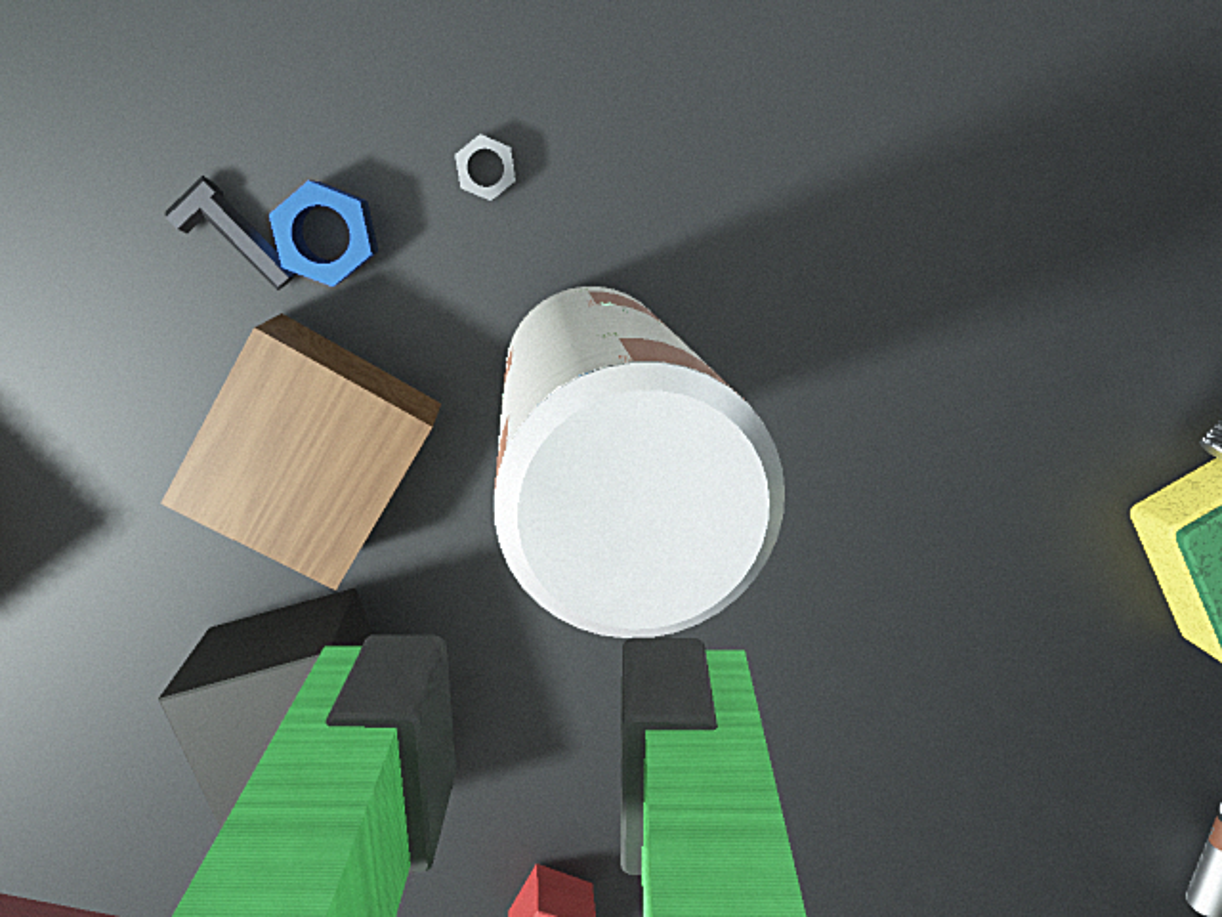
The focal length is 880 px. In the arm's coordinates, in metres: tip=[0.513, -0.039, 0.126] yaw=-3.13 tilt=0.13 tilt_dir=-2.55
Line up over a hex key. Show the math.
Hex key: pixel (230, 226)
Where the gripper would land: (532, 554)
Offset right in the picture: about -0.084 m
Offset up in the picture: about 0.051 m
Picture right, in the arm's axes = (cos(yaw), sin(yaw)) = (cos(-3.13), sin(-3.13)) = (-1.000, -0.012)
Picture up, in the arm's axes = (-sin(yaw), cos(yaw)) = (0.012, -1.000)
Move = offset right * picture right + offset up * picture up = -0.084 * (-1.000, -0.012) + 0.051 * (0.012, -1.000) = (0.085, -0.050) m
New position = tip + move = (0.513, -0.039) + (0.085, -0.050) = (0.598, -0.089) m
Distance to move = sqrt(0.085^2 + (-0.050)^2) = 0.099 m
Lined up before the move (within 0.02 m)? 0.099 >= 0.02, so no
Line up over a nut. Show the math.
Nut: pixel (470, 153)
Where the gripper would land: (532, 554)
Offset right in the picture: about -0.014 m
Offset up in the picture: about 0.071 m
Picture right, in the arm's axes = (cos(yaw), sin(yaw)) = (cos(-3.13), sin(-3.13)) = (-1.000, -0.012)
Picture up, in the arm's axes = (-sin(yaw), cos(yaw)) = (0.012, -1.000)
Move = offset right * picture right + offset up * picture up = -0.014 * (-1.000, -0.012) + 0.071 * (0.012, -1.000) = (0.015, -0.071) m
New position = tip + move = (0.513, -0.039) + (0.015, -0.071) = (0.528, -0.110) m
Distance to move = sqrt(0.015^2 + (-0.071)^2) = 0.073 m
Lined up before the move (within 0.02 m)? 0.073 >= 0.02, so no
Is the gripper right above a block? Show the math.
Block: pixel (300, 449)
Where the gripper would land: (532, 554)
Offset right in the picture: about -0.065 m
Offset up in the picture: about -0.010 m (measured in the arm's xy plane; from this camera angle, the point appears above the landing spot)
Picture right, in the arm's axes = (cos(yaw), sin(yaw)) = (cos(-3.13), sin(-3.13)) = (-1.000, -0.012)
Picture up, in the arm's axes = (-sin(yaw), cos(yaw)) = (0.012, -1.000)
Move = offset right * picture right + offset up * picture up = -0.065 * (-1.000, -0.012) + (-0.010) * (0.012, -1.000) = (0.065, 0.011) m
New position = tip + move = (0.513, -0.039) + (0.065, 0.011) = (0.578, -0.028) m
Distance to move = sqrt(0.065^2 + 0.011^2) = 0.066 m
Lined up (within 0.02 m)? 0.066 >= 0.02, so no
